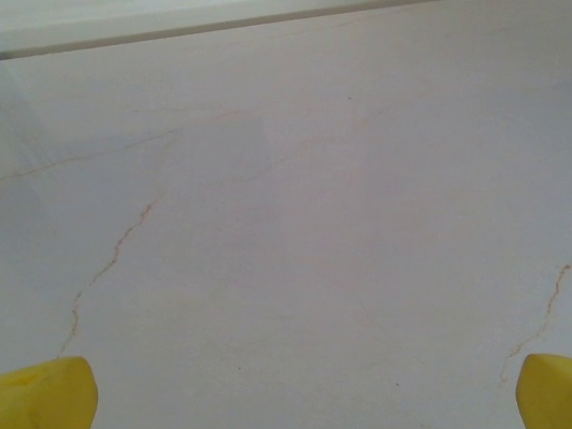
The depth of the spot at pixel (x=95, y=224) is 23.7 centimeters.
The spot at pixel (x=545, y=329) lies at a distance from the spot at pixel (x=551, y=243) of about 4.6 centimeters.
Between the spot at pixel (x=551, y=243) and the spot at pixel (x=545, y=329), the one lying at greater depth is the spot at pixel (x=551, y=243).
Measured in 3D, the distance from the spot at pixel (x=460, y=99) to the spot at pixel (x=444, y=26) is 10.9 centimeters.
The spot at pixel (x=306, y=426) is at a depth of 14.9 centimeters.
